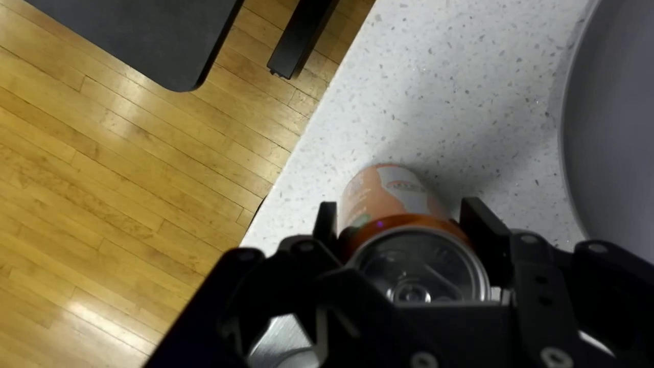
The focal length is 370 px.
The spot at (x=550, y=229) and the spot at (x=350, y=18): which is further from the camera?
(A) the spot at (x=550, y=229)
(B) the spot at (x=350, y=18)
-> B
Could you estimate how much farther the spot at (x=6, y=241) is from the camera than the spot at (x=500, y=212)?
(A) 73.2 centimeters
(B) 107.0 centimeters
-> B
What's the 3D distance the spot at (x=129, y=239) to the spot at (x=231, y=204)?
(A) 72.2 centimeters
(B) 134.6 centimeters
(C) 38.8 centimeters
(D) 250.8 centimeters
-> C
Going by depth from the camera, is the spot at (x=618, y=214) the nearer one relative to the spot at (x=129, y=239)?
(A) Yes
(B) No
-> A
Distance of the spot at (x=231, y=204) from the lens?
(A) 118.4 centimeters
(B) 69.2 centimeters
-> A
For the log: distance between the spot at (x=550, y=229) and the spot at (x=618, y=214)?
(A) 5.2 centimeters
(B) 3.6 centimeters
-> B
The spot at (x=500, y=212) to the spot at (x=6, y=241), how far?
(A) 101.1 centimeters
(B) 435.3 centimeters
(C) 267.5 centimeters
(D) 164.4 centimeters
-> D
